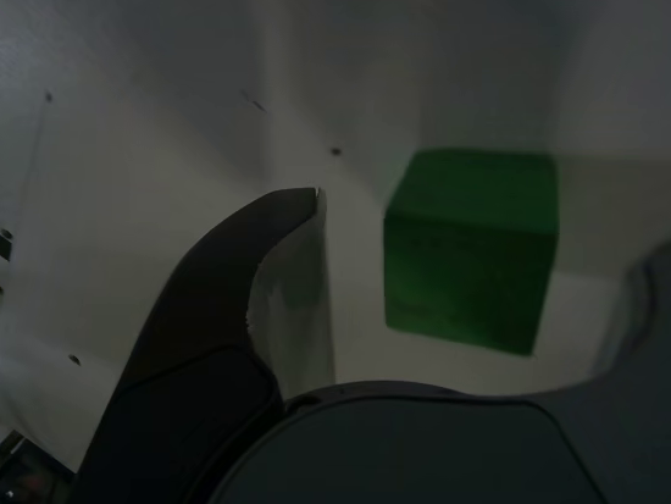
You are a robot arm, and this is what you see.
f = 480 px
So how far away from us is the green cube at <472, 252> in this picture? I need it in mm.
Close to 106 mm.
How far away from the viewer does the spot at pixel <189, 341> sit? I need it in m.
0.075 m or so.
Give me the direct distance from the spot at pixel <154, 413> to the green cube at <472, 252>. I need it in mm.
The distance is about 72 mm.
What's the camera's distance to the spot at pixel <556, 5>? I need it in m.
Looks like 0.113 m.
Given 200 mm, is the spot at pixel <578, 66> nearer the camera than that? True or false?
True.
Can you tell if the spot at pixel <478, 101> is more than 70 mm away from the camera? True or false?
True.
